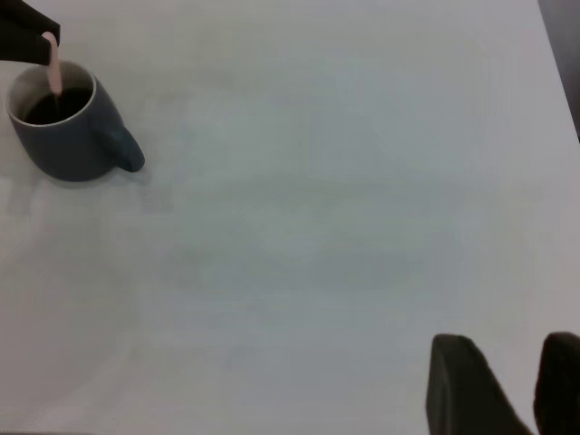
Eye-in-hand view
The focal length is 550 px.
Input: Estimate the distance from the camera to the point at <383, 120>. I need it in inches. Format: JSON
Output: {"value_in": 24.3}
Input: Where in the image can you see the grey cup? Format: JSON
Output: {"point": [67, 137]}
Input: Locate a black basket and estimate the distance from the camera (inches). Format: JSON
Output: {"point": null, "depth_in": null}
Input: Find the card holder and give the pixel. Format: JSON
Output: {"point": null}
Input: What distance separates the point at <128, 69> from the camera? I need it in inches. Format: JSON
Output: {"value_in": 25.4}
